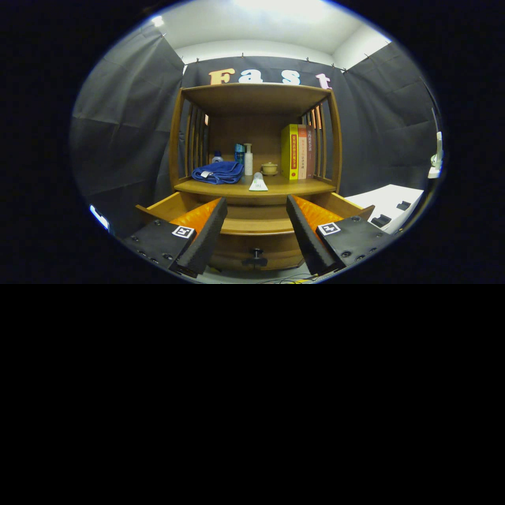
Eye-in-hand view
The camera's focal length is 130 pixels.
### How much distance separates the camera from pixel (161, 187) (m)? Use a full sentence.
Measured from the camera, pixel (161, 187) is 0.717 metres away.

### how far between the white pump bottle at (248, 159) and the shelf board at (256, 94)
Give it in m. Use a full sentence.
The distance from the white pump bottle at (248, 159) to the shelf board at (256, 94) is 0.350 metres.

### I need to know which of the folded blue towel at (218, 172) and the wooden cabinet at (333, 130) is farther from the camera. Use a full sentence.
Looking at the folded blue towel at (218, 172) and the wooden cabinet at (333, 130), the one further back is the folded blue towel.

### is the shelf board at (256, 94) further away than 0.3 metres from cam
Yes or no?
yes

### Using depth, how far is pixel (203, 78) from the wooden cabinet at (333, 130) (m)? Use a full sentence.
The 3D distance between pixel (203, 78) and the wooden cabinet at (333, 130) comes to 1.332 metres.

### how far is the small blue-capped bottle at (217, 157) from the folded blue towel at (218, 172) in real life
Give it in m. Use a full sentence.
Between the folded blue towel at (218, 172) and the small blue-capped bottle at (217, 157), the distance is 0.207 metres.

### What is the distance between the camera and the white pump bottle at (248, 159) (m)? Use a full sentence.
The white pump bottle at (248, 159) lies at roughly 0.641 metres from the camera.

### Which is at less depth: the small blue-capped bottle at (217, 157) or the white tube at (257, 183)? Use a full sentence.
Between the small blue-capped bottle at (217, 157) and the white tube at (257, 183), the lens is nearest to the white tube.

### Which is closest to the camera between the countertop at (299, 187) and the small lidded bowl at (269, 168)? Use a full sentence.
In this photo, of the countertop at (299, 187) and the small lidded bowl at (269, 168), the one closer to the camera is the countertop.

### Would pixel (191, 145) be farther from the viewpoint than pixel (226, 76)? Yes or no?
no

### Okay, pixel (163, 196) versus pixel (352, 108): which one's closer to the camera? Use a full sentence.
Of pixel (163, 196) and pixel (352, 108), the one in front from the camera's view is pixel (163, 196).

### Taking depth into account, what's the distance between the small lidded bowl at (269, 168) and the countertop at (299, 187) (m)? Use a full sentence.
Measured in 3D, the distance from the small lidded bowl at (269, 168) to the countertop at (299, 187) is 0.228 metres.

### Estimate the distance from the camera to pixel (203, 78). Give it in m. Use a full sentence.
The depth of pixel (203, 78) is 1.102 metres.

